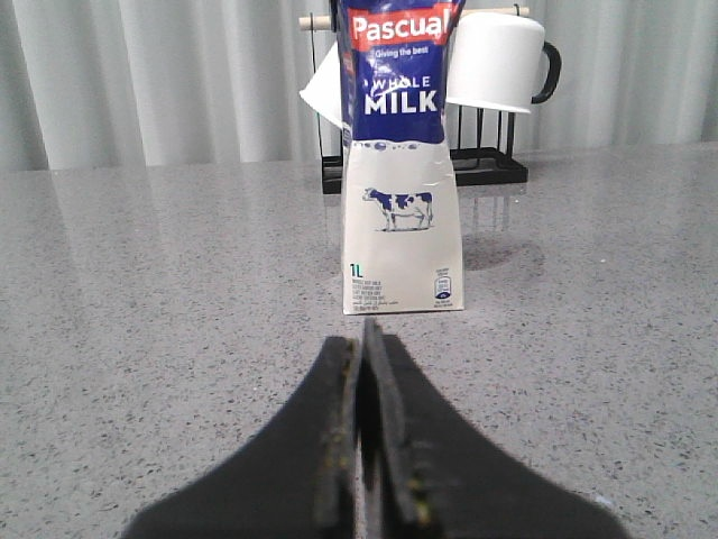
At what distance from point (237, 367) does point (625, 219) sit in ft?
1.20

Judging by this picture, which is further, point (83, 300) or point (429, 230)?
point (83, 300)

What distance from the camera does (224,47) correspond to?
0.73 m

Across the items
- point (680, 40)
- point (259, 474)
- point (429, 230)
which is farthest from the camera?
point (680, 40)

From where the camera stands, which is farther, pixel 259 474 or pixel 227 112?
pixel 227 112

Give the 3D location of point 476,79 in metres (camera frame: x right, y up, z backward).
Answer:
(0.115, 0.164, -0.547)

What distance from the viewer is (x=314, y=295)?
370 millimetres

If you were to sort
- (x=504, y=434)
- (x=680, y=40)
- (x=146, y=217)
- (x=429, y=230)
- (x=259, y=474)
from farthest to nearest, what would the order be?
(x=680, y=40) > (x=146, y=217) > (x=429, y=230) > (x=504, y=434) > (x=259, y=474)

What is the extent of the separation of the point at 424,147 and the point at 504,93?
29.8 cm

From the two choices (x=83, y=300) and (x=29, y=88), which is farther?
(x=29, y=88)

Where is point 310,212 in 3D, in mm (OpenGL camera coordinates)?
(-49, 31, -543)

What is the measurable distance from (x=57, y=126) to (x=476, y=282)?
0.65 m

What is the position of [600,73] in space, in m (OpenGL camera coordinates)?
(0.327, 0.232, -0.752)

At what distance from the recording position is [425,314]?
1.108ft

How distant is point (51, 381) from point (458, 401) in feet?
0.69

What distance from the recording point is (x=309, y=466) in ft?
0.22

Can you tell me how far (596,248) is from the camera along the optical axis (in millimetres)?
427

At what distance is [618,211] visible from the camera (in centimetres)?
50.7

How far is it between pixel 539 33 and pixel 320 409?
54.4 centimetres

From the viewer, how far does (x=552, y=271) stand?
39.2 centimetres

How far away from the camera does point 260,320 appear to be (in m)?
0.34

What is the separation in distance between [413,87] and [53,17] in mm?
639

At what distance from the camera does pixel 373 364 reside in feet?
0.34
